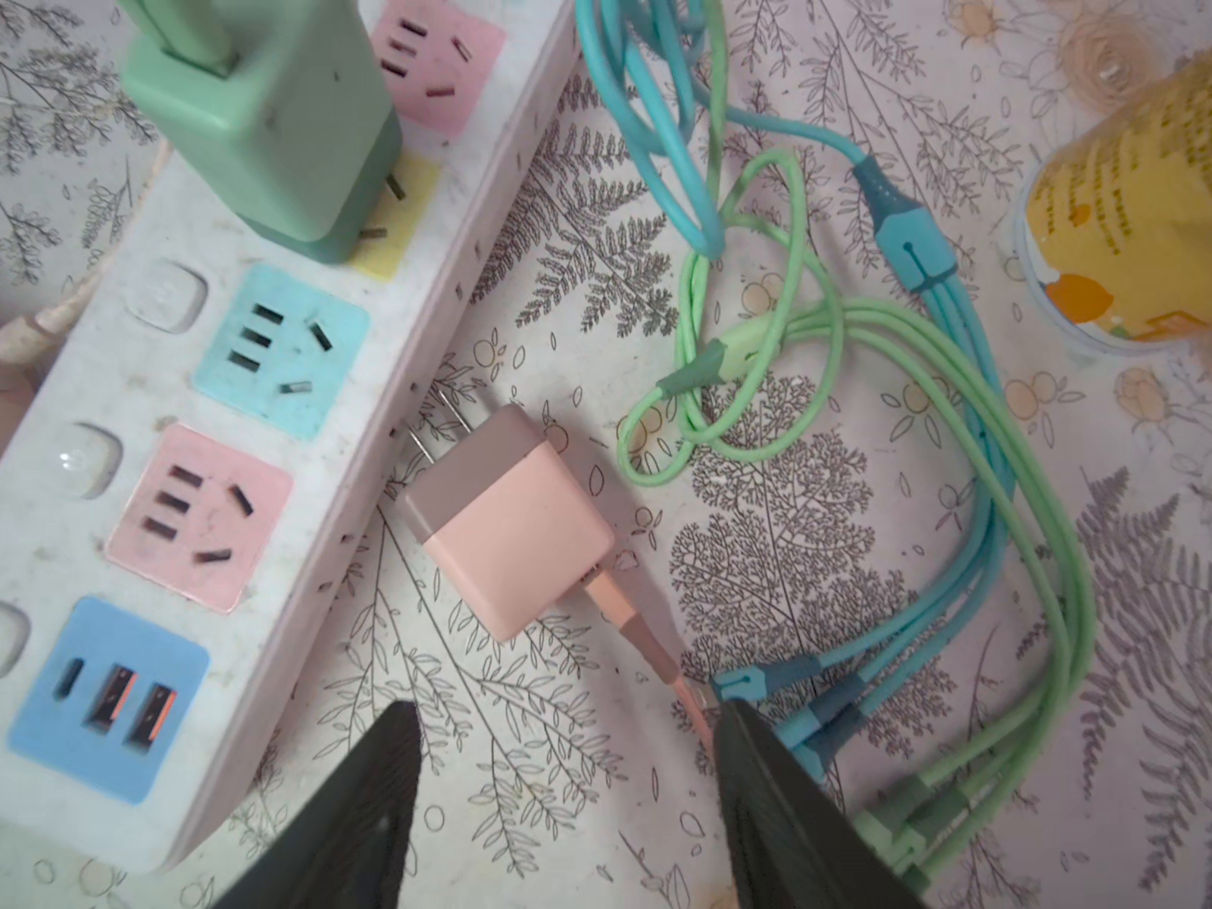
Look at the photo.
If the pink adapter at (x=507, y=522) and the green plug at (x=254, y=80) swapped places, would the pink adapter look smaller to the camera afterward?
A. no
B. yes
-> A. no
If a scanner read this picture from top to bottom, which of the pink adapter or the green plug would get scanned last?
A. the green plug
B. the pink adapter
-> B. the pink adapter
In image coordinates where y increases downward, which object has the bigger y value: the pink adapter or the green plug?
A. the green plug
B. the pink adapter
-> B. the pink adapter
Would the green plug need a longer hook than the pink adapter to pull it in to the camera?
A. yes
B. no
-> B. no
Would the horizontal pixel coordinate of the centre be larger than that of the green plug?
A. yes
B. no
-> A. yes
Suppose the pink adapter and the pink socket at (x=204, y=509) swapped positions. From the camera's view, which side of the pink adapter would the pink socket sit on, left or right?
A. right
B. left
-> A. right
